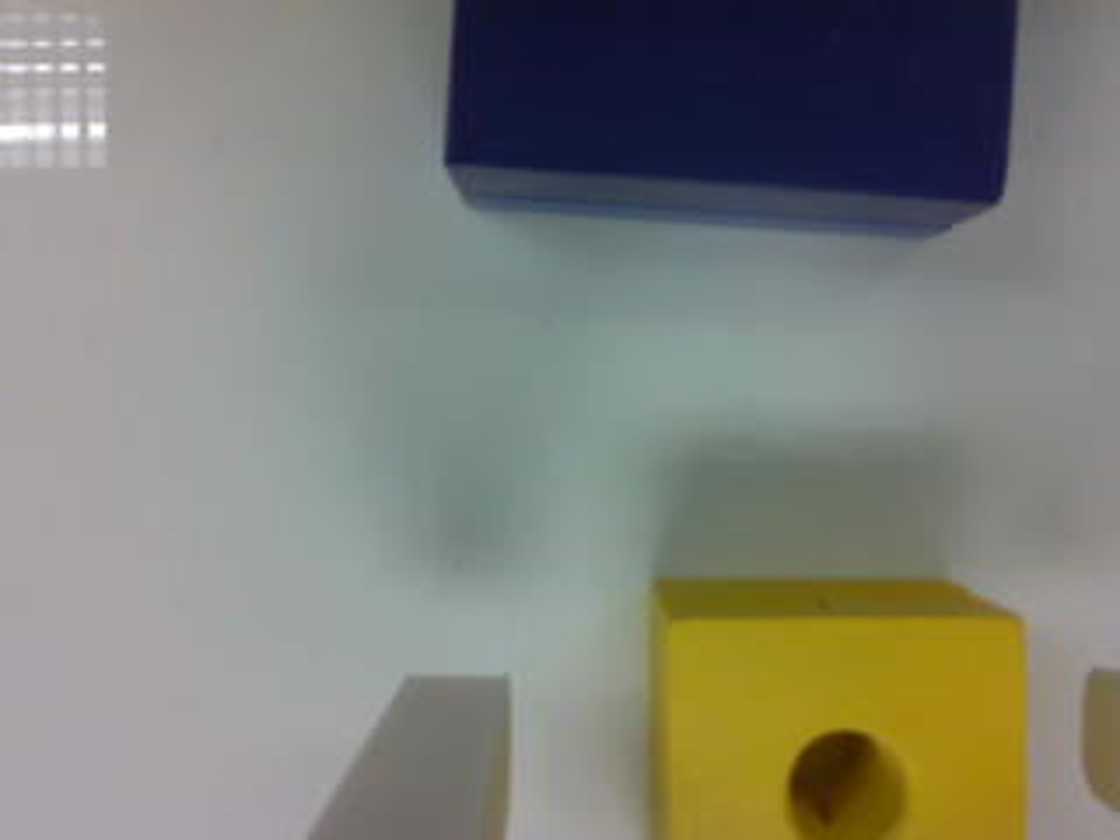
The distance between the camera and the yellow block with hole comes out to 0.152m.
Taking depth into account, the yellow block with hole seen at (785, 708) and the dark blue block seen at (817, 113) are 0.084m apart.
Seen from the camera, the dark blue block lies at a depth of 0.153m.
